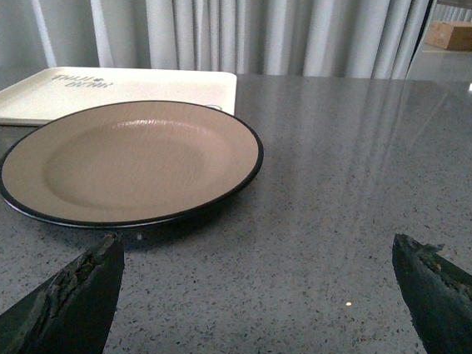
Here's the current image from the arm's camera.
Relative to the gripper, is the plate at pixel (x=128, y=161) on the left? Yes.
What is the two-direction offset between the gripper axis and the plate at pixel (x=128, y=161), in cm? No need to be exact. 11 cm to the left, 9 cm down.
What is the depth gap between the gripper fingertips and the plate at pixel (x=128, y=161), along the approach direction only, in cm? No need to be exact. 22 cm.
